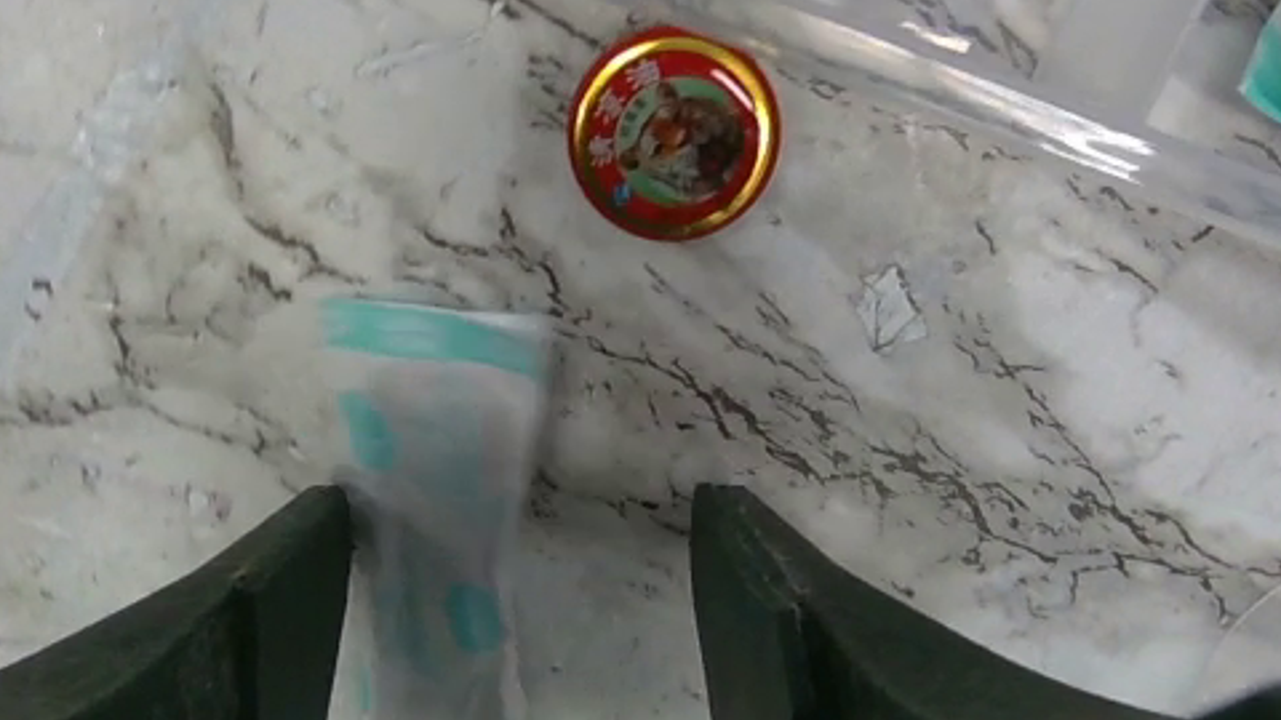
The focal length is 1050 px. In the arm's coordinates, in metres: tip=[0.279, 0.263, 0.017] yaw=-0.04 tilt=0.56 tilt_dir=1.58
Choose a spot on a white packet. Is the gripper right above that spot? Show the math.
White packet: pixel (441, 388)
Going straight down, the gripper lands at: (520, 495)
Error right in the image ≈ -0.011 m
Error up in the image ≈ 0.017 m
Image right, in the arm's axes = (cos(yaw), sin(yaw)) = (cos(-0.04), sin(-0.04)) = (0.999, -0.040)
Image up, in the arm's axes = (-sin(yaw), cos(yaw)) = (0.040, 0.999)
Move = error right × image right + error up × image up = -0.011 × (0.999, -0.040) + 0.017 × (0.040, 0.999) = (-0.010, 0.017) m
Goal = tip + move = (0.279, 0.263) + (-0.010, 0.017) = (0.269, 0.280) m
Distance to move = √((-0.010)² + 0.017²) = 0.01972 m
Lined up (within 0.02 m)? 0.01972 < 0.02, so yes
